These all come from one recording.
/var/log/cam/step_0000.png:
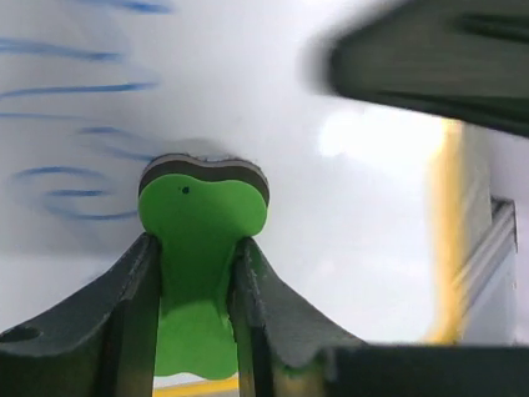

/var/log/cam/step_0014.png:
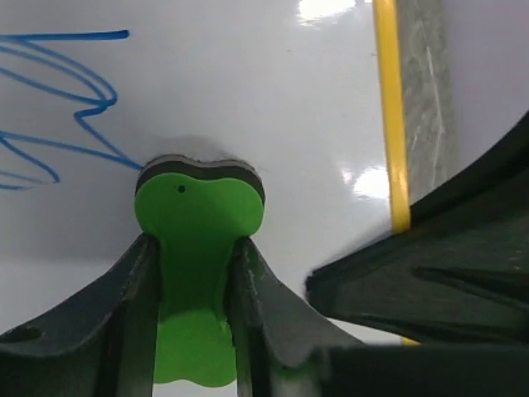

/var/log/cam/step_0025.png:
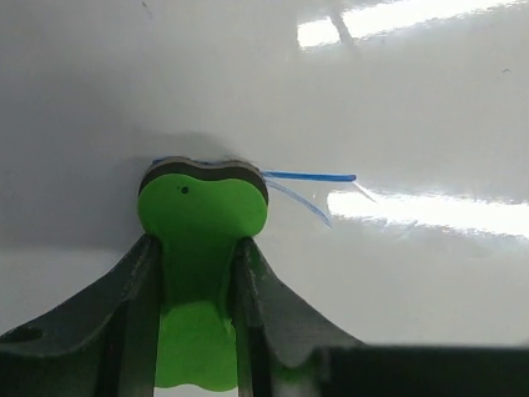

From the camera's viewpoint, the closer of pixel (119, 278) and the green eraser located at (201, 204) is pixel (119, 278).
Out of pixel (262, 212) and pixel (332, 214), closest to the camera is pixel (262, 212).
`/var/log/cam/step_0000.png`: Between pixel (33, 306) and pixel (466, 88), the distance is 155 mm.
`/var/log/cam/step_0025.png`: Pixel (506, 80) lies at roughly 153 mm from the camera.
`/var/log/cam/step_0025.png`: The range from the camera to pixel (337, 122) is 150 mm.
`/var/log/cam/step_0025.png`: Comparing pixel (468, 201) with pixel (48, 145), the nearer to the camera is pixel (48, 145).
